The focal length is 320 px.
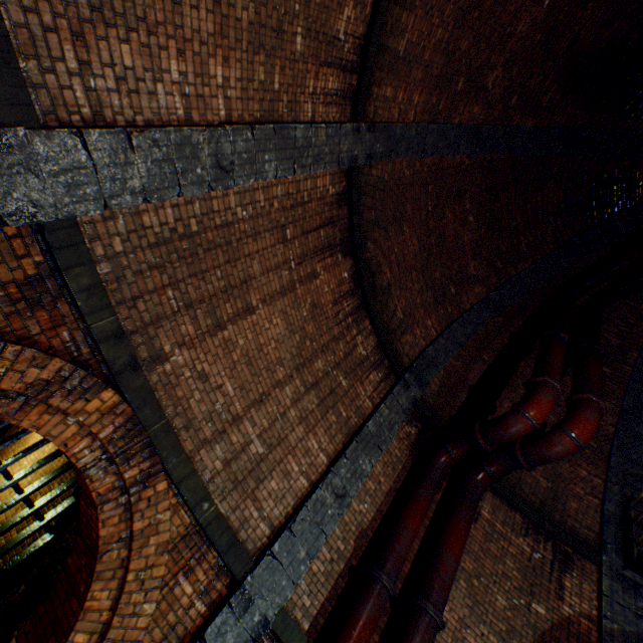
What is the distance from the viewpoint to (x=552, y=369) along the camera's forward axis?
6516 millimetres

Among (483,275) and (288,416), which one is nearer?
(288,416)

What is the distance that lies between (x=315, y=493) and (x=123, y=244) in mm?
4536

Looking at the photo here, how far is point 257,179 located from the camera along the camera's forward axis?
170 inches

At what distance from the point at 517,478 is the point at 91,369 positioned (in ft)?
29.8

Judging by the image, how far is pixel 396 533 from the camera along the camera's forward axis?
17.6 feet

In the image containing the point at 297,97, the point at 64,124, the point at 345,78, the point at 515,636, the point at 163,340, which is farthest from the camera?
the point at 515,636

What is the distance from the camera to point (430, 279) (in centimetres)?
904

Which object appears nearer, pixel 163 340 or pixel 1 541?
pixel 163 340

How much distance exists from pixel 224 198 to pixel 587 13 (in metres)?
9.19

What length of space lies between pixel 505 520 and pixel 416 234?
7009 millimetres

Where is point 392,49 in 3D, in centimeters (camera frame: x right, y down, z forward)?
(125, -480, 568)

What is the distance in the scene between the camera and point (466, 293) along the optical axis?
9594 millimetres

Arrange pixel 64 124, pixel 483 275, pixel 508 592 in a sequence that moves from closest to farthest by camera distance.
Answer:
pixel 64 124 → pixel 508 592 → pixel 483 275

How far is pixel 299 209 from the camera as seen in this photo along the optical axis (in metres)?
5.43

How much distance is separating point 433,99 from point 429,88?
31 cm

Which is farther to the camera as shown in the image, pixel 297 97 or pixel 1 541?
pixel 1 541

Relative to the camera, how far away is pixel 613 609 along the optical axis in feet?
19.4

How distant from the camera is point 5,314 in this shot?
2.78m

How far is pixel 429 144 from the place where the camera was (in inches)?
295

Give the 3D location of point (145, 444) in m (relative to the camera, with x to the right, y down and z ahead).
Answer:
(-2.04, 1.42, 3.71)

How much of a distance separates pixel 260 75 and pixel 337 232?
2956mm

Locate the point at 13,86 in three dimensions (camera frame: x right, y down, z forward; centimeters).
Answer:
(-222, -169, 232)
